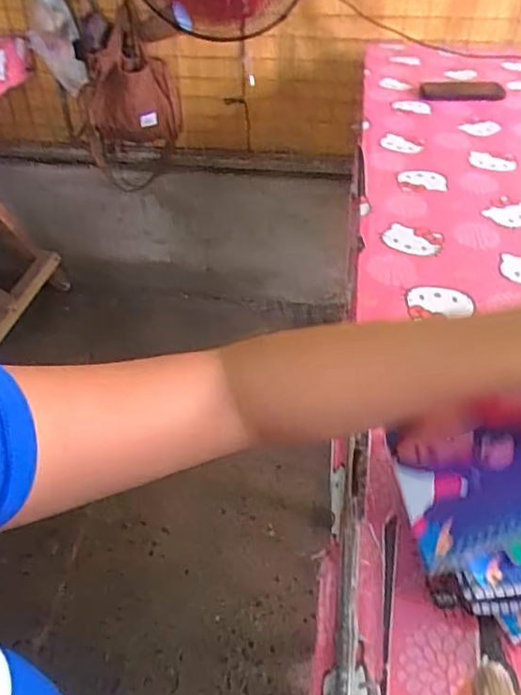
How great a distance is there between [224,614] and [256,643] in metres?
0.10

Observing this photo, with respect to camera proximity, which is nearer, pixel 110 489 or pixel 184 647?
pixel 110 489

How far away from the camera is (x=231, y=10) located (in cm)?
134.0

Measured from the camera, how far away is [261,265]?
1948 millimetres

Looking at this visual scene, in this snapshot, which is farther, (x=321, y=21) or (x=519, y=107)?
(x=321, y=21)

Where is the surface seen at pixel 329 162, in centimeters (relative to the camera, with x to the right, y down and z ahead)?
(21.3, -57.0, 174.5)

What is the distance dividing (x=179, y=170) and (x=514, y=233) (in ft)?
4.12

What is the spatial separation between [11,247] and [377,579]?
1.79 m

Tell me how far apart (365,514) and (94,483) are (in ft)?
0.80

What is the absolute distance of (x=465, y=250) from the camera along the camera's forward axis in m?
0.76

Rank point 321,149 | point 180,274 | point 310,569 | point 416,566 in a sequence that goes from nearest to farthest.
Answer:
1. point 416,566
2. point 310,569
3. point 321,149
4. point 180,274

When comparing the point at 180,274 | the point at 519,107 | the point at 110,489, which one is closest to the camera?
the point at 110,489

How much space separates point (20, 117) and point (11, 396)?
1725 millimetres

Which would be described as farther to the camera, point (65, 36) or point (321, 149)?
point (321, 149)

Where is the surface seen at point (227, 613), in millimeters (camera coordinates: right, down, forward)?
(-72, 586, 1246)

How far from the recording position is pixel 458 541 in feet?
1.10

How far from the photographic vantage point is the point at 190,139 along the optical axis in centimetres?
174.6

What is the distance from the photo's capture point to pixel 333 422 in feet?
1.13

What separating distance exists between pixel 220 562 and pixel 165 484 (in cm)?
24.1

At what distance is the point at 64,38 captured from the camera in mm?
1565

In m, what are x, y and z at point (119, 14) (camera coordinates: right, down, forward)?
(-0.389, -0.917, 1.543)

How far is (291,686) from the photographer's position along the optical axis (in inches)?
44.52

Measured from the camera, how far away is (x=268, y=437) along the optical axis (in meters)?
0.36
